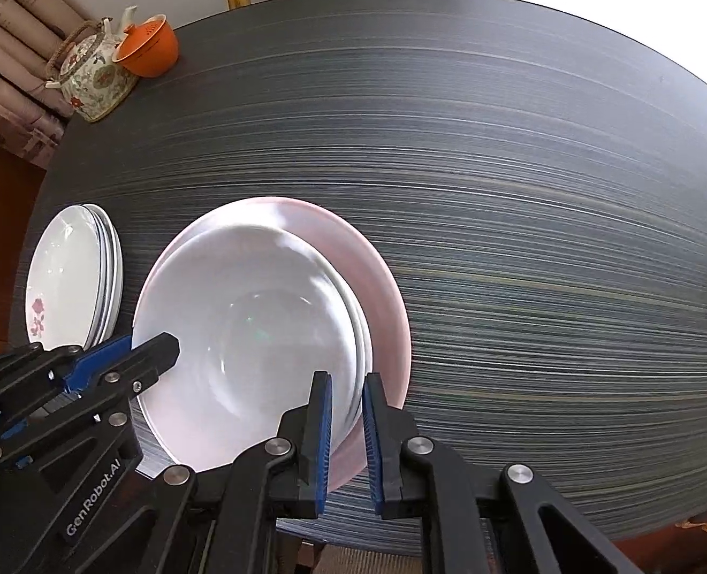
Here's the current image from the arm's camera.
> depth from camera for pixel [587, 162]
Approximately 20.0 centimeters
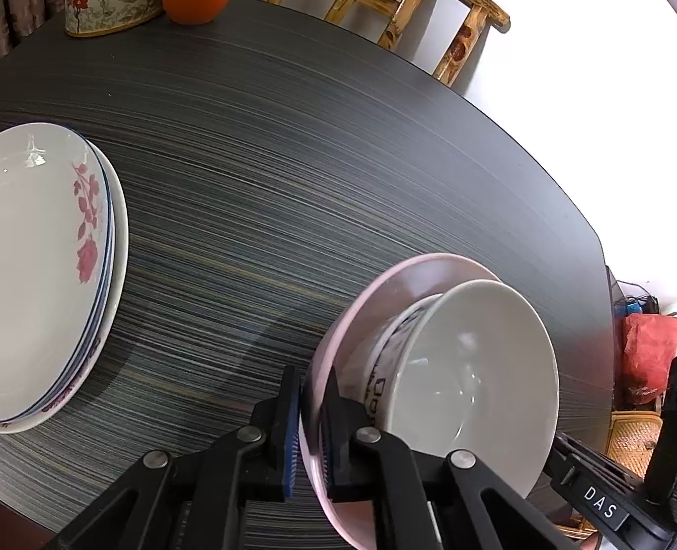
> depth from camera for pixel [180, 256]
Approximately 15.4 centimeters
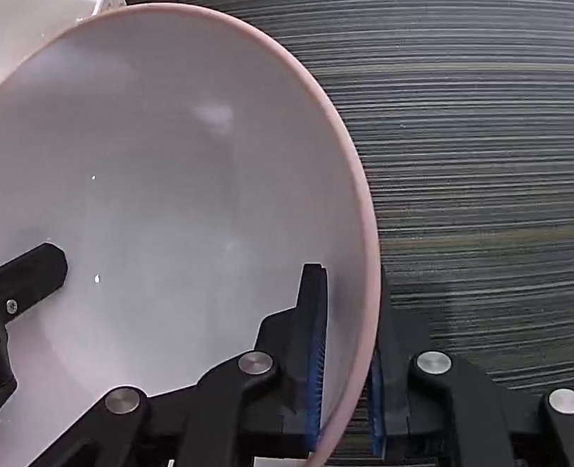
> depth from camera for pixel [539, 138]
Approximately 15.9 centimeters
